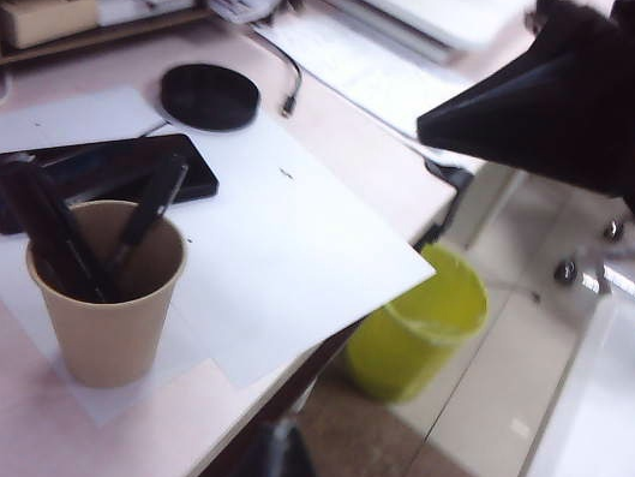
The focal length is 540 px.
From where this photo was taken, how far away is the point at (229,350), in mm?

It's roughly 369 mm from the lens.

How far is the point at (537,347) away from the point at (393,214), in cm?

113.0 cm or so.

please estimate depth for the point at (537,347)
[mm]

Its depth is about 1465 mm.

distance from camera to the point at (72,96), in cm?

That's 52.2 cm.

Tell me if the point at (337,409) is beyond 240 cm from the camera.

No.

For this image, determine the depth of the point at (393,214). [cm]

It's roughly 51.4 cm from the lens.

